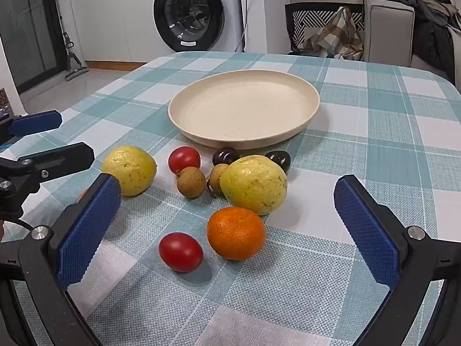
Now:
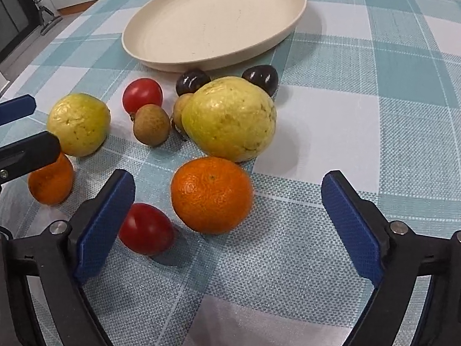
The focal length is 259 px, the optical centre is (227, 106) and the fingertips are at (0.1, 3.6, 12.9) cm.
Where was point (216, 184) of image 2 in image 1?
[243, 222]
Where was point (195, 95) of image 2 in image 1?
[233, 165]
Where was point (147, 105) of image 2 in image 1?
[190, 167]
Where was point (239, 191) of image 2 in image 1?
[258, 230]
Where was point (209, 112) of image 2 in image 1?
[243, 176]
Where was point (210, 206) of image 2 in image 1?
[238, 236]
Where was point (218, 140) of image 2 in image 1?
[247, 195]
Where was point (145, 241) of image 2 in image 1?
[181, 260]
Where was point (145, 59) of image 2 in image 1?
[188, 132]
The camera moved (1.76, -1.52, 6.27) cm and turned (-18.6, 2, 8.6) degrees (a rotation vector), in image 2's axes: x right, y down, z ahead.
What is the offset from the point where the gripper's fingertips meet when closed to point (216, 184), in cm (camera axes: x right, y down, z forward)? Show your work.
Match in image 1: (243, 222)
Lens distortion: too large to triangulate
Depth by eye: about 11.6 cm
Right of the camera = (x - centre x) * depth / focal length = (216 - 227) * 11.6 / 259 = -0.5 cm
Down from the camera = (y - centre y) * depth / focal length = (184 - 106) * 11.6 / 259 = 3.5 cm
Offset = (right, down, depth) - fingertips = (-0.5, 3.5, 11.6) - (0.1, 3.6, 12.9) = (-0.6, -0.1, -1.3) cm
If I closed now, would that point be between the fingertips? yes
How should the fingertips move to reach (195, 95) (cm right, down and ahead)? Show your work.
Match in image 1: (233, 165)
Lens distortion: small
Without the rotation = (233, 165) rotated by (18.6, -2, -8.6) degrees = (226, 79)
Parallax in x = 226 - 195 = 31 px
Pixels from centre = 226 - 227 = -1 px
Depth = (focal length * move right - pixels from centre * move ahead) / parallax = (259 * 1.76 - (-1) * 6.27) / 31 = (455.84 - (-6.27)) / 31 = 462.11 / 31 = 14.9 cm
Right of the camera = (x - centre x) * depth / focal length = (195 - 227) * 14.9 / 259 = -1.8 cm
Down from the camera = (y - centre y) * depth / focal length = (95 - 106) * 14.9 / 259 = -0.6 cm
Offset = (right, down, depth) - fingertips = (-1.8, -0.6, 14.9) - (0.1, 3.6, 12.9) = (-1.9, -4.2, 2.0) cm
If I closed now, would that point be between the fingertips? no
